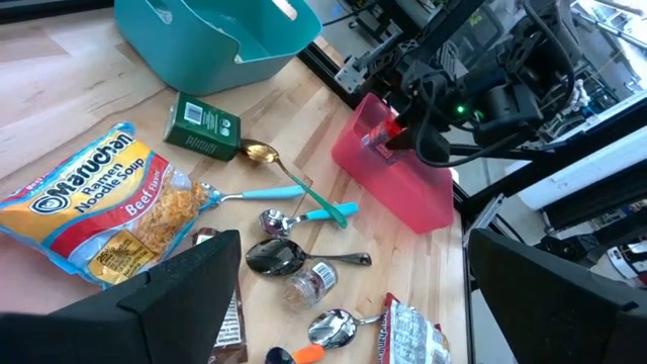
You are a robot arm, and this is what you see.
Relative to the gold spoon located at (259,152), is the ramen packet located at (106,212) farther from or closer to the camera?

Closer.

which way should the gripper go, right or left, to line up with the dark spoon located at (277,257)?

Left.

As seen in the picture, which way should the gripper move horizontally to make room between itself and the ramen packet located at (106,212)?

Right.

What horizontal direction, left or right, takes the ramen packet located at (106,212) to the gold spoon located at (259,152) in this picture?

Right.

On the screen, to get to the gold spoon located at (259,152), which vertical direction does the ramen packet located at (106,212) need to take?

Up.

